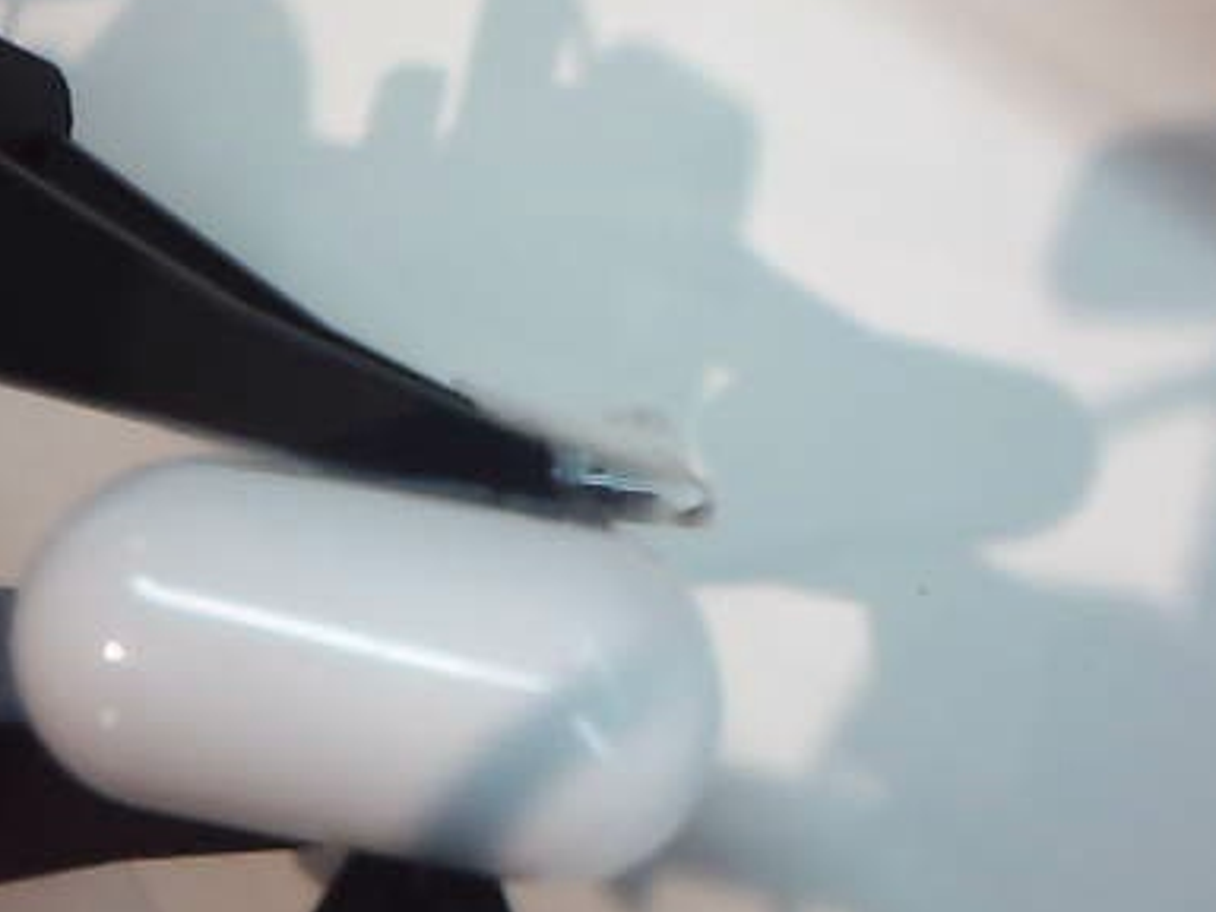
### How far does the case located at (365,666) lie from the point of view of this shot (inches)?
3.3 inches.

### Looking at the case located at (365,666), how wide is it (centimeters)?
2.1 centimeters.

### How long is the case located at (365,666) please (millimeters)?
43 millimeters.

